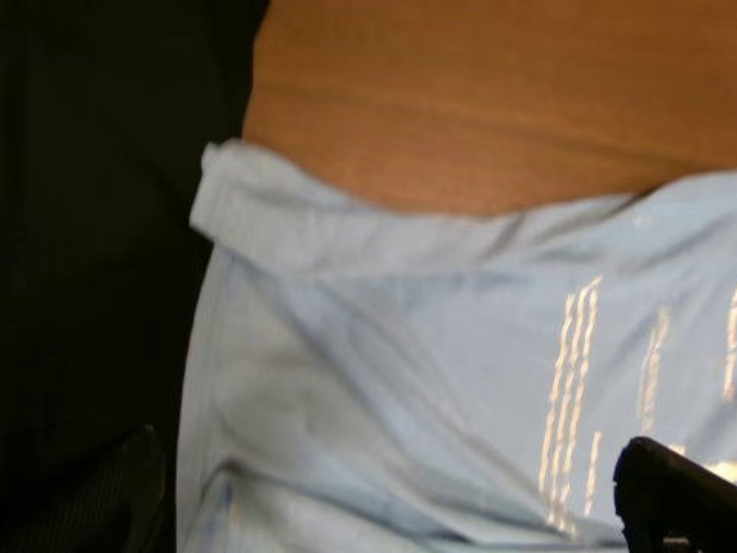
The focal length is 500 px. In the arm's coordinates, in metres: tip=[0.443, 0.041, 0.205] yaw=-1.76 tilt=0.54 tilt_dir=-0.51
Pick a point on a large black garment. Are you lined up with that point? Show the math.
Large black garment: at (72, 94)
Where the gripper would land: (326, 352)
Offset right in the image ~ -0.135 m
Offset up in the image ~ 0.138 m
Image right, in the arm's axes = (cos(yaw), sin(yaw)) = (cos(-1.76), sin(-1.76)) = (-0.188, -0.982)
Image up, in the arm's axes = (-sin(yaw), cos(yaw)) = (0.982, -0.188)
Move = offset right * image right + offset up * image up = -0.135 * (-0.188, -0.982) + 0.138 * (0.982, -0.188) = (0.161, 0.107) m
Goal = tip + move = (0.443, 0.041) + (0.161, 0.107) = (0.604, 0.148) m
Length of the move = sqrt(0.161**2 + 0.107**2) = 0.193 m
Lined up (within 0.02 m)? 0.193 >= 0.02, so no
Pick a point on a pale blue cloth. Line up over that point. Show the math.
Pale blue cloth: at (441, 355)
Where the gripper would land: (326, 352)
Offset right in the image ~ 0.073 m
Offset up in the image ~ -0.002 m
Image right, in the arm's axes = (cos(yaw), sin(yaw)) = (cos(-1.76), sin(-1.76)) = (-0.188, -0.982)
Image up, in the arm's axes = (-sin(yaw), cos(yaw)) = (0.982, -0.188)
Move = offset right * image right + offset up * image up = 0.073 * (-0.188, -0.982) + (-0.002) * (0.982, -0.188) = (-0.016, -0.071) m
Goal = tip + move = (0.443, 0.041) + (-0.016, -0.071) = (0.427, -0.030) m
Length of the move = sqrt((-0.016)**2 + (-0.071)**2) = 0.073 m
Lined up before the move (within 0.02 m)? 0.073 >= 0.02, so no
